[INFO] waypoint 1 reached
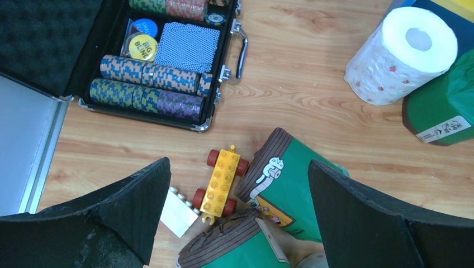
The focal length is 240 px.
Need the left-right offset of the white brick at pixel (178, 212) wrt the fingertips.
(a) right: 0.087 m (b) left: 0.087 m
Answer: b
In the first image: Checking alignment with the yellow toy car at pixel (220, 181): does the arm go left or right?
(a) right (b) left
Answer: b
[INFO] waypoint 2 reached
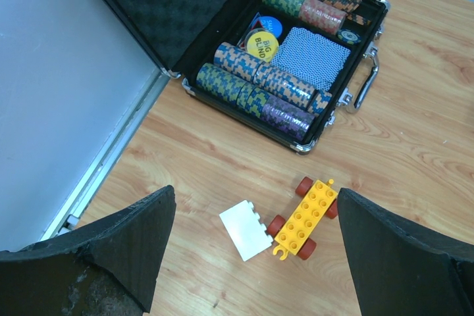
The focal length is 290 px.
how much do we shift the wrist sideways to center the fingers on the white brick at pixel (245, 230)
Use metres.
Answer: Left: 0.014 m
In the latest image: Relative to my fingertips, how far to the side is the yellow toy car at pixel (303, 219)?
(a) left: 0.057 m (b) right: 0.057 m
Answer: b
